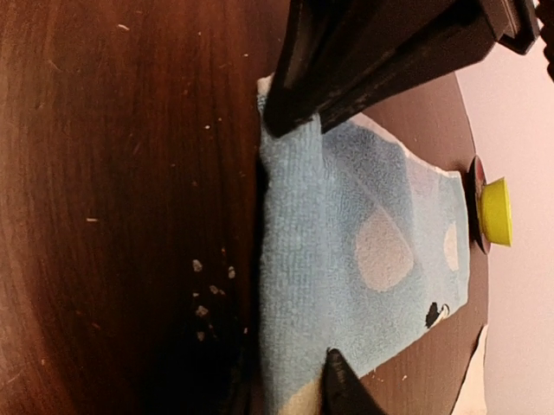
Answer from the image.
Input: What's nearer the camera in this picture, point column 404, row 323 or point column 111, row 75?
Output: Point column 111, row 75.
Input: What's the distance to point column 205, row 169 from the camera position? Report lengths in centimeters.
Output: Roughly 9.5 centimetres.
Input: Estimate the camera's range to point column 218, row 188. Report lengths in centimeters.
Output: Roughly 9.8 centimetres.
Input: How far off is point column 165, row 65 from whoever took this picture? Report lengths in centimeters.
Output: Roughly 8.8 centimetres.
